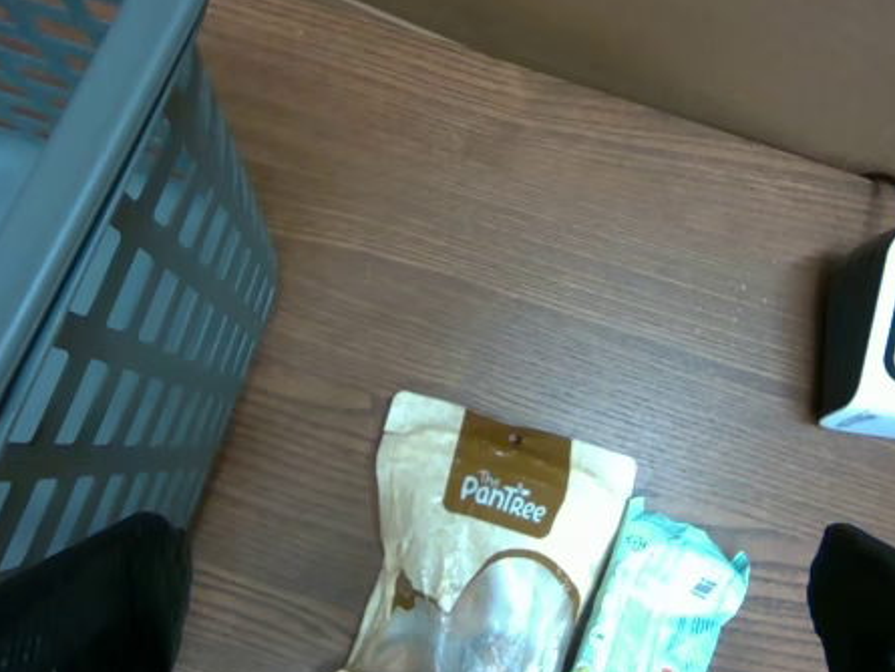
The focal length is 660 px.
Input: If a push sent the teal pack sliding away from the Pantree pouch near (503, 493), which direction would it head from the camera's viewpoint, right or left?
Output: Right
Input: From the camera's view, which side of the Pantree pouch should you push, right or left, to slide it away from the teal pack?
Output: Right
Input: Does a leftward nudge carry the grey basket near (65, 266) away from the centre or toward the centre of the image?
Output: Away from the centre
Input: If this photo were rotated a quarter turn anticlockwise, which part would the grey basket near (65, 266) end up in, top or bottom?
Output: Bottom
